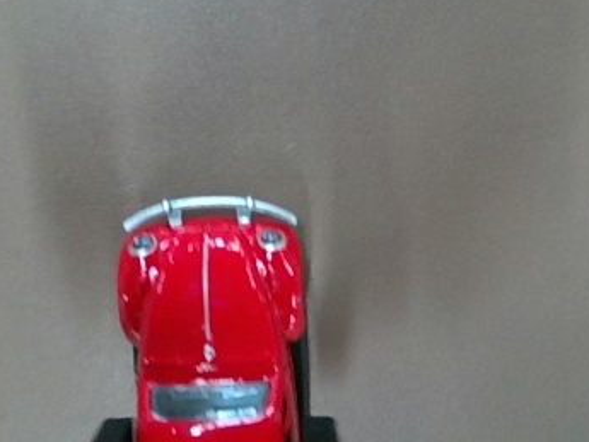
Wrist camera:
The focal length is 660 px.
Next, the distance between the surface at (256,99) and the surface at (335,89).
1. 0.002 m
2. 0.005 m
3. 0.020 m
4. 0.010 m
3
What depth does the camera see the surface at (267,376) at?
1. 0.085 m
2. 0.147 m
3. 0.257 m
2
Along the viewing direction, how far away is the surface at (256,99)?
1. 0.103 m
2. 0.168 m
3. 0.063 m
2
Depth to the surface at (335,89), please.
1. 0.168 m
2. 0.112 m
1
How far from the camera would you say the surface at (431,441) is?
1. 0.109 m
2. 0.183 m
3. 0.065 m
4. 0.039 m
2
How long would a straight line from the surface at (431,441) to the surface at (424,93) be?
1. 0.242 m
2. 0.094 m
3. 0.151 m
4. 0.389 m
2
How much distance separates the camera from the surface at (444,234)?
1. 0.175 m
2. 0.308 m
1
